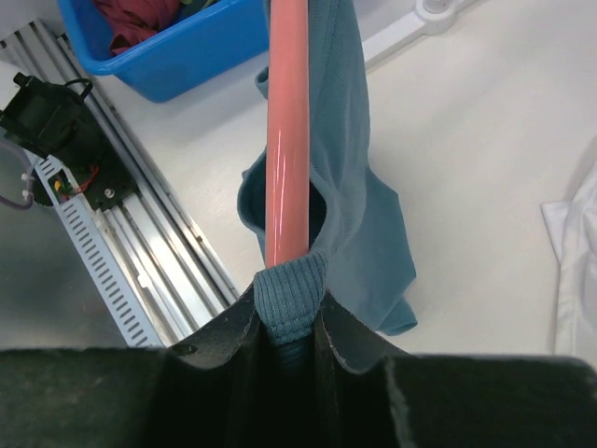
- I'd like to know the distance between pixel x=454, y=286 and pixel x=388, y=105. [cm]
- Pixel x=388, y=105 lies at a distance from pixel x=454, y=286 of about 25.5 centimetres.
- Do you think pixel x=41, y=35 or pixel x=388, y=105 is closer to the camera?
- Checking pixel x=41, y=35 against pixel x=388, y=105, the one with less depth is pixel x=388, y=105.
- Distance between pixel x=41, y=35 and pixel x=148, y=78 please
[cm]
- The real-world distance between pixel x=41, y=35 and pixel x=148, y=78 is approximately 31.7 centimetres.
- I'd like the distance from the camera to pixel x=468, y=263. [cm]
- Pixel x=468, y=263 lies at roughly 43.3 centimetres from the camera.
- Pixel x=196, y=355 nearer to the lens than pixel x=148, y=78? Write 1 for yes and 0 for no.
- 1
